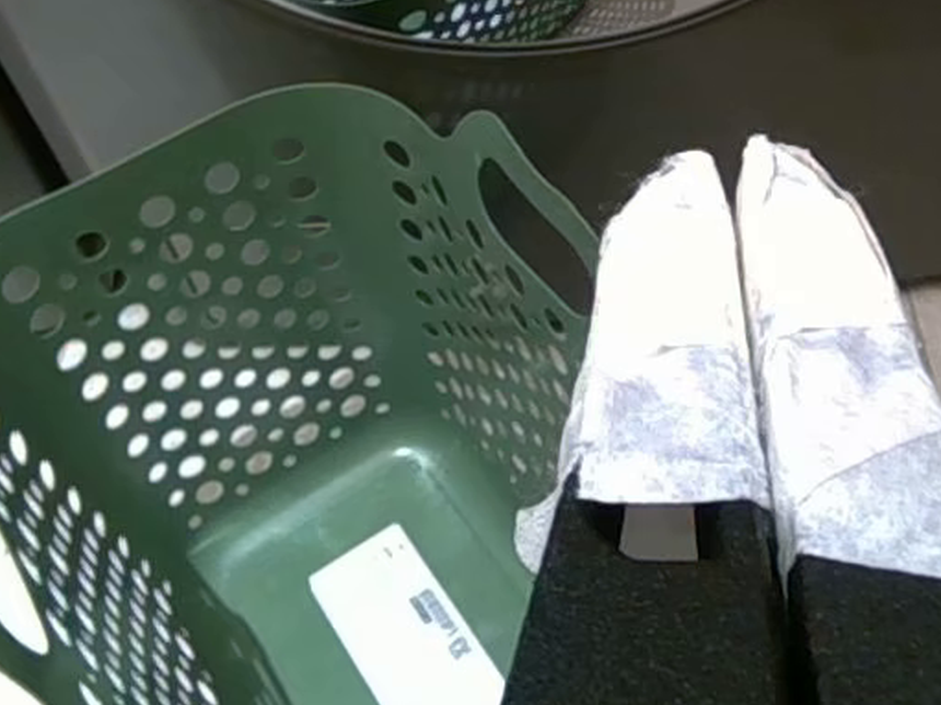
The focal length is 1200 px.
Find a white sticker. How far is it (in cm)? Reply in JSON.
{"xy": [428, 669], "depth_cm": 72.6}
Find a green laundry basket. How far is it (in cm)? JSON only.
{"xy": [247, 346], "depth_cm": 72.2}
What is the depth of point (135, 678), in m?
0.56
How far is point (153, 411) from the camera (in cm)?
70.6
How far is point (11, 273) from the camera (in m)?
0.59
